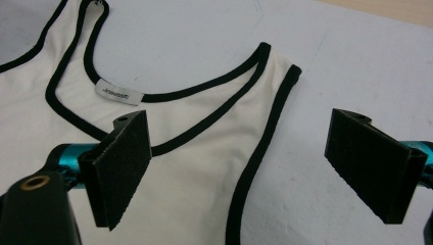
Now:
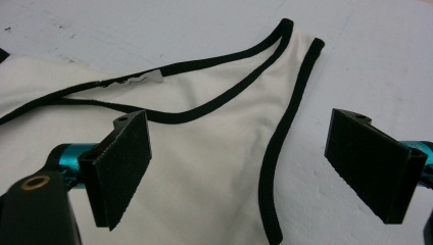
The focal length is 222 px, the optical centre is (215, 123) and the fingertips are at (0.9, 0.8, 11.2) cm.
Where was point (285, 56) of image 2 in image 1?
[260, 84]
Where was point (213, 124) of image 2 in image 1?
[187, 156]
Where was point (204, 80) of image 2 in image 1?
[181, 109]
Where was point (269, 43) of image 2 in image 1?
[245, 68]
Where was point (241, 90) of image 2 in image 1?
[215, 120]
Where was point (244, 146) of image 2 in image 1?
[216, 180]
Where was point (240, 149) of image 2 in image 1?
[211, 183]
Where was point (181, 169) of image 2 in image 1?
[153, 203]
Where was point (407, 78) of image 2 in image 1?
[378, 103]
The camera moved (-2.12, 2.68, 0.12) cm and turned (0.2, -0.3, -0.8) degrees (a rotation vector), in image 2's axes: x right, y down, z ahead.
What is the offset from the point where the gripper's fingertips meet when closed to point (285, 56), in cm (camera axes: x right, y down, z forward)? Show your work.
Match in image 1: (260, 84)
Lens distortion: small
With the camera's turn undone = (260, 84) rotated by (-0.2, 0.3, 0.8) degrees = (262, 85)
Parallax in y = 85 - 56 = 29 px
Pixels from centre = 85 - 123 = -38 px
Depth = (focal length * move down - pixels from centre * move ahead) / parallax = (222 * 2.68 - (-38) * 0.12) / 29 = (594.96 - (-4.56)) / 29 = 599.52 / 29 = 20.7 cm
Right of the camera = (x - centre x) * depth / focal length = (285 - 215) * 20.7 / 222 = 6.5 cm
Down from the camera = (y - centre y) * depth / focal length = (56 - 123) * 20.7 / 222 = -6.2 cm
From the fingertips = (right, down, depth) - fingertips = (6.5, -6.2, 20.7) - (0.9, 0.8, 11.2) = (5.6, -7.0, 9.5) cm
Is that point where the fingertips would close? no
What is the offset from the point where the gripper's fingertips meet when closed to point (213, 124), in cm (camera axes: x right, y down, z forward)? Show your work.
Match in image 1: (187, 156)
Lens distortion: small
With the camera's turn undone = (187, 156) rotated by (-0.2, 0.3, 0.8) degrees = (188, 156)
Parallax in y = 156 - 124 = 32 px
Pixels from centre = 156 - 123 = 33 px
Depth = (focal length * move down - pixels from centre * move ahead) / parallax = (222 * 2.68 - 33 * 0.12) / 32 = (594.96 - 3.96) / 32 = 591 / 32 = 18.5 cm
Right of the camera = (x - centre x) * depth / focal length = (213 - 215) * 18.5 / 222 = -0.2 cm
Down from the camera = (y - centre y) * depth / focal length = (124 - 123) * 18.5 / 222 = 0.1 cm
From the fingertips = (right, down, depth) - fingertips = (-0.2, 0.1, 18.5) - (0.9, 0.8, 11.2) = (-1.1, -0.7, 7.3) cm
Is that point where the fingertips would close? no
